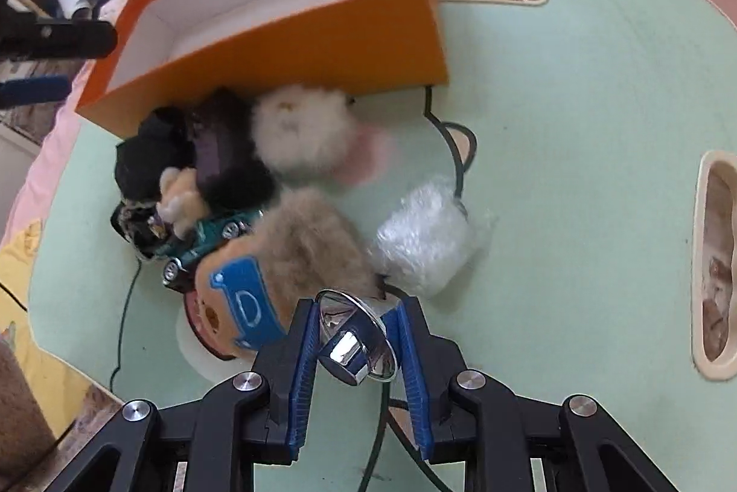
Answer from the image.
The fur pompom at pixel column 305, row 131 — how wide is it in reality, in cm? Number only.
5.5
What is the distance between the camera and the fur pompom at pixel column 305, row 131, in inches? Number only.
7.1
